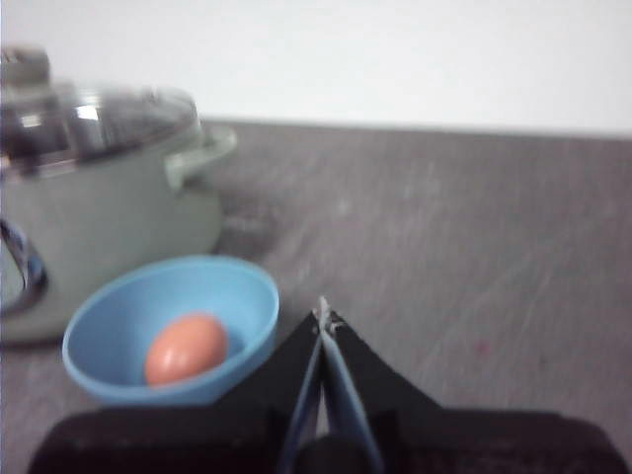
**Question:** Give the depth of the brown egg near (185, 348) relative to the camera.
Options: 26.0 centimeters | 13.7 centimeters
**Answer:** 26.0 centimeters

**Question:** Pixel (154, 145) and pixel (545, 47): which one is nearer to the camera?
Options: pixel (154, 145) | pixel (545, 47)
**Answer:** pixel (154, 145)

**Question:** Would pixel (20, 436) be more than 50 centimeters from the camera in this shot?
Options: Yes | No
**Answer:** No

